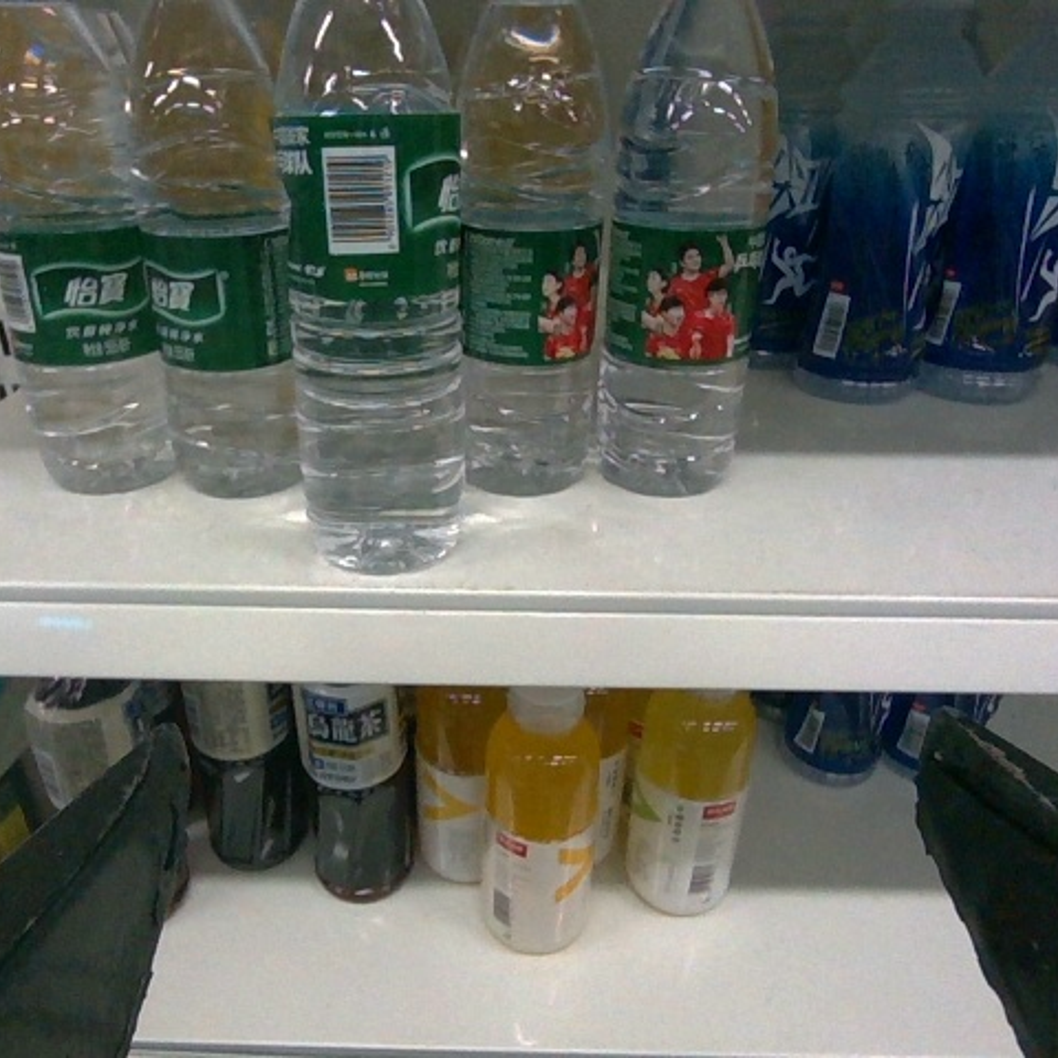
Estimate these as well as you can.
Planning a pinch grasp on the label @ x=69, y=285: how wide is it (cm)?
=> 5.6
